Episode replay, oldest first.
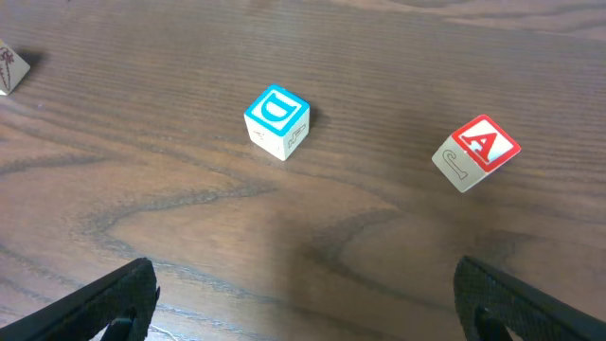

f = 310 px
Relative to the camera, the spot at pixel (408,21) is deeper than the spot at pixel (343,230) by 7.5cm.
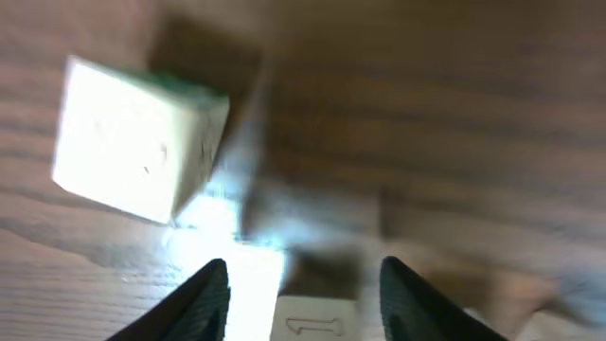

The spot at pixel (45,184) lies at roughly 10.8cm from the camera.
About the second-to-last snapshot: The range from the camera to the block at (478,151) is 17.1cm.
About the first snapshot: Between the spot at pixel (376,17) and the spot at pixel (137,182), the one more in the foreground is the spot at pixel (137,182).
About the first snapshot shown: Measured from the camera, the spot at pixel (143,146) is 20.5cm away.
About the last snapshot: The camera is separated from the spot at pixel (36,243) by 11.4cm.
